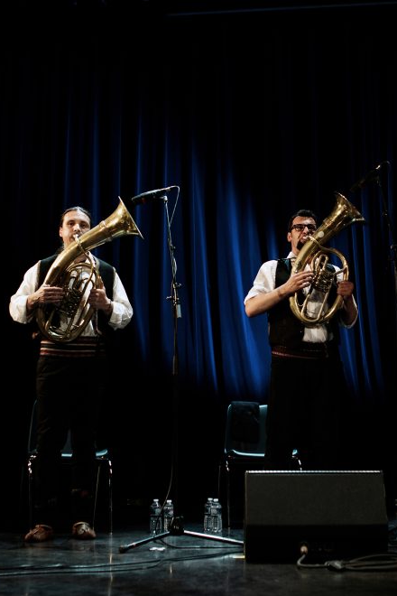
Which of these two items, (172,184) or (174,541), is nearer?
(174,541)

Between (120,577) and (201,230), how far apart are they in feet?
10.5

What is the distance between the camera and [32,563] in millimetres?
3247

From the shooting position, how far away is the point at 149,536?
13.7 feet

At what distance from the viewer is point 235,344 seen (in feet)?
17.8

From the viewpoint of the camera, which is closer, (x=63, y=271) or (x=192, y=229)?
(x=63, y=271)

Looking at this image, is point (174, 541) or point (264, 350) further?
point (264, 350)

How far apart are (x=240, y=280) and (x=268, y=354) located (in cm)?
64

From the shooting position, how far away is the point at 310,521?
3034mm

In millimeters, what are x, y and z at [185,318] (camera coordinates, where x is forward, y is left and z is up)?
(5449, 104, -161)

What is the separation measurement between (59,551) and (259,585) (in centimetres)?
134

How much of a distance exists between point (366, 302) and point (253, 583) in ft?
10.5

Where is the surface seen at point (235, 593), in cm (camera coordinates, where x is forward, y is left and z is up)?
(260, -14, -113)

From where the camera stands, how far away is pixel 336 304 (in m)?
3.93

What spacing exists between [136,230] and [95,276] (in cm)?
38

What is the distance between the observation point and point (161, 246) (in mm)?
5541

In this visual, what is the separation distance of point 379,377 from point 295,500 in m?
2.60

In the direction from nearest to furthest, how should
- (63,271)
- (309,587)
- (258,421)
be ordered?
(309,587) → (63,271) → (258,421)

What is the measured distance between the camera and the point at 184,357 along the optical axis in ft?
17.6

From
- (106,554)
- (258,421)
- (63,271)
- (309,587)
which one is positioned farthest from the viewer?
(258,421)

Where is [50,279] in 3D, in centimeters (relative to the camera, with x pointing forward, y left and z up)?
(410, 88, 11)

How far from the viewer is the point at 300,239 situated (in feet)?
13.6

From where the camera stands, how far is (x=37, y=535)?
3.90 metres
